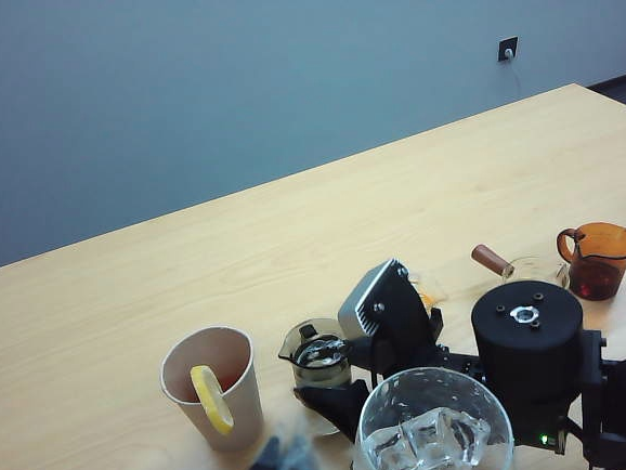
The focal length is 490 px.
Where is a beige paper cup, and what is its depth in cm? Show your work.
Location: (222, 349)
Endpoints: (201, 329), (218, 449)
Span in pixels = sqrt((218 - 201)^2 + (449 - 329)^2) = 121 px
Physical span: about 10.5 cm
Depth = focal length * physical span / span in pixels = 490 * 10.5 / 121 = 42.5 cm
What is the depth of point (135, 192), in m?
1.766
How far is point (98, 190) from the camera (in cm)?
170.3
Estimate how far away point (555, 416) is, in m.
0.300
